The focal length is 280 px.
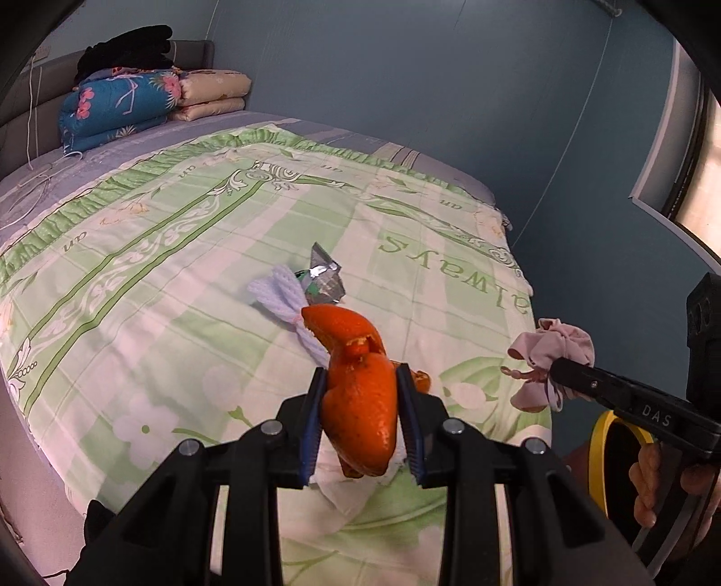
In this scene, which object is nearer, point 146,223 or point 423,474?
point 423,474

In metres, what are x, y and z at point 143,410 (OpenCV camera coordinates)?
(-0.202, 0.096, 0.185)

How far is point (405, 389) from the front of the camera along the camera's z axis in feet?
0.323

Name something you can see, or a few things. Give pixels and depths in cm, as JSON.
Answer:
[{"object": "bed", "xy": [180, 280], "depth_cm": 31.7}, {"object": "peel", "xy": [360, 405], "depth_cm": 8.9}]

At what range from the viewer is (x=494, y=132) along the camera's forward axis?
122.1 centimetres

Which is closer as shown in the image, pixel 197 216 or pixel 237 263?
pixel 237 263

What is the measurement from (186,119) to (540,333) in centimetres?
176.8

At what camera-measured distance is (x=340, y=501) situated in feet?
0.615

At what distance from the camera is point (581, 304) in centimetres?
74.7

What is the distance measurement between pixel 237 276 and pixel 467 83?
1.611 metres

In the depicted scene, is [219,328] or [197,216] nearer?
[219,328]

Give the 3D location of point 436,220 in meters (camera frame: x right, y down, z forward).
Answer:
(0.187, -0.213, 0.644)

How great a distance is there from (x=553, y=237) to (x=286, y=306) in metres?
1.350

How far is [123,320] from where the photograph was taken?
0.793 ft

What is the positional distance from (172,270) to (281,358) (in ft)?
0.703

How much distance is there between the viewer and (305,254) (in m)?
0.426

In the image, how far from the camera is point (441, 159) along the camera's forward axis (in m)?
1.435

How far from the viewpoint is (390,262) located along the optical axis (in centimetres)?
46.4
